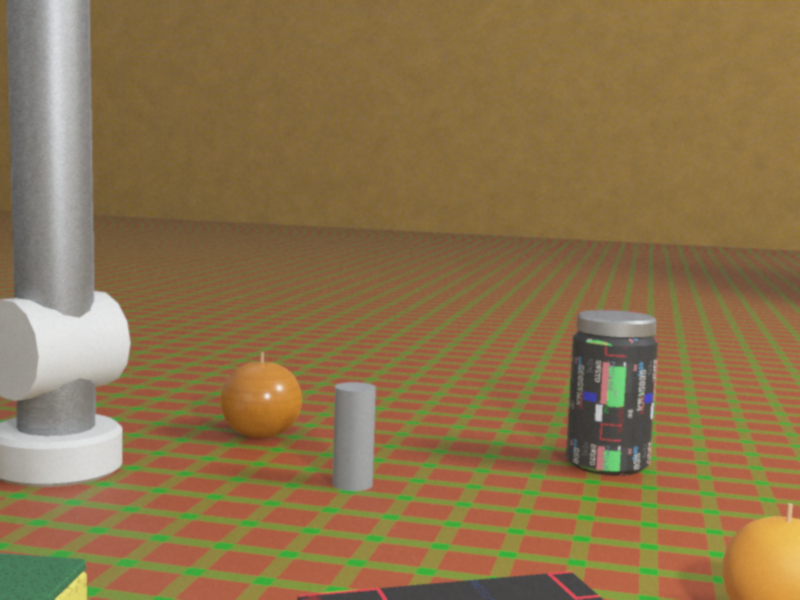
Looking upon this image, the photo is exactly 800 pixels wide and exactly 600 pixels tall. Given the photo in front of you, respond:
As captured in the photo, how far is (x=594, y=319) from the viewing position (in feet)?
2.84

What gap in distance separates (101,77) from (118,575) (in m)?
3.71

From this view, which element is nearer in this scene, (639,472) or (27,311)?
(27,311)

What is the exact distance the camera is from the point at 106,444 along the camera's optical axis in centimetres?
81.7

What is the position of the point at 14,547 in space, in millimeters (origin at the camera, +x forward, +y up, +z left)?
(674, -160, 249)

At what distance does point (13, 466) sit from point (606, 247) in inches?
109.27

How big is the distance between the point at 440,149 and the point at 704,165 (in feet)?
3.03

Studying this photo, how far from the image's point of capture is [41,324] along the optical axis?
78.1cm

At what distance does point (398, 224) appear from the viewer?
3849 mm

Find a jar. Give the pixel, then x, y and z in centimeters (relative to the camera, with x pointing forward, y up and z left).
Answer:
(612, 392), at (86.1, -7.6, -17.5)

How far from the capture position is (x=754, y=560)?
572 millimetres

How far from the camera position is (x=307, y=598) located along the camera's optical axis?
0.52m

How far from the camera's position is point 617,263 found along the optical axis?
9.273 ft

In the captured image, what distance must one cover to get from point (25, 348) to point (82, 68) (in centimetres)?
21.6

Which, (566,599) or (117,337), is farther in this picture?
(117,337)

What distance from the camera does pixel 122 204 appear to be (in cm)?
409.8

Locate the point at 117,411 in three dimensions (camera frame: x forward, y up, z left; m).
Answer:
(1.034, -0.110, 0.280)

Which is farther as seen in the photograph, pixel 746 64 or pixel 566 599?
pixel 746 64
